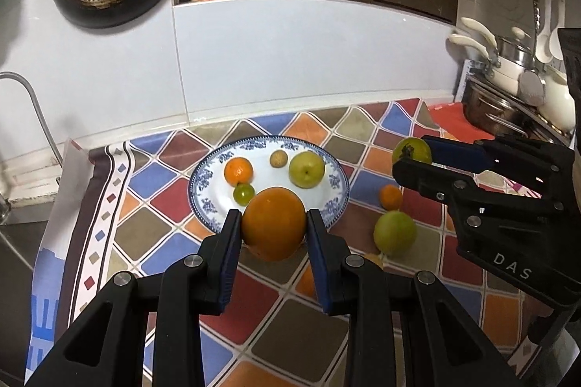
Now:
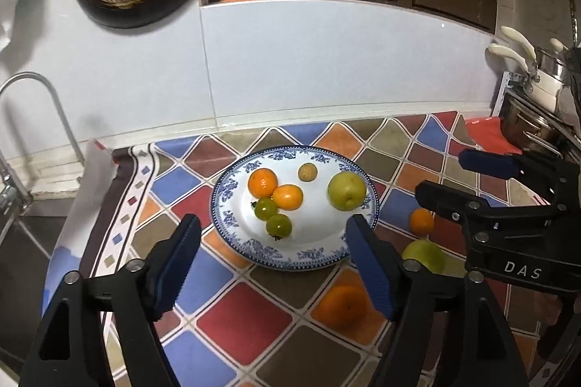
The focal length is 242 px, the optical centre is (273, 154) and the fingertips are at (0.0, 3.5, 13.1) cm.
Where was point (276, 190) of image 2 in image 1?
[251, 176]
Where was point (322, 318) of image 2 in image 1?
[307, 291]
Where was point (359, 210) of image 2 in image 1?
[329, 191]
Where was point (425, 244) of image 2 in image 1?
[396, 215]
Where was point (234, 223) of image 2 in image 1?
[213, 209]
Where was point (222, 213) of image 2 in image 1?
[200, 201]
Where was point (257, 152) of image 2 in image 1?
[228, 143]
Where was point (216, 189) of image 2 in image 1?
[193, 180]
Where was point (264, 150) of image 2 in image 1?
[236, 141]
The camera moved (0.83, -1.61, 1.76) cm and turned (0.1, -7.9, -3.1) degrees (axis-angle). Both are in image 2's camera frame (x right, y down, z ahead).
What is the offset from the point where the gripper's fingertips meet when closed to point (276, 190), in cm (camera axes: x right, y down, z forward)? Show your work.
Match in image 1: (251, 176)
Lens distortion: small
Corrected for the turn = (251, 176) rotated by (-0.1, 7.9, 3.1) degrees = (283, 176)
Shift in y = 176 − 190 = -14 px
Pixels from centre = 176 − 154 = 22 px
Depth = (focal length × move down − pixels from centre × move ahead) / shift = (242 × (-1.61) − 22 × 1.76) / (-14) = (-389.62 − 38.72) / (-14) = -428.34 / (-14) = 30.6 cm
Right of the camera = (x − centre x) × depth / focal length = (276 − 273) × 30.6 / 242 = 0.4 cm
Down from the camera = (y − centre y) × depth / focal length = (190 − 154) × 30.6 / 242 = 4.6 cm
From the fingertips = (right, down, depth) − fingertips = (0.4, 4.6, 30.6) − (0.0, 3.5, 13.1) = (0.4, 1.1, 17.5) cm
If I closed now, would that point be between the fingertips? no
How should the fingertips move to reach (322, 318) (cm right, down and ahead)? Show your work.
Match in image 1: (307, 291)
Lens distortion: too large to triangulate
Depth by eye ≈ 17.1 cm
Right of the camera ≈ 4.2 cm
Down from the camera ≈ 14.2 cm
From the fingertips = (right, down, depth) − fingertips = (4.2, 14.2, 17.1) − (0.0, 3.5, 13.1) = (4.2, 10.7, 4.0) cm
If I closed now, would that point be between the fingertips? no
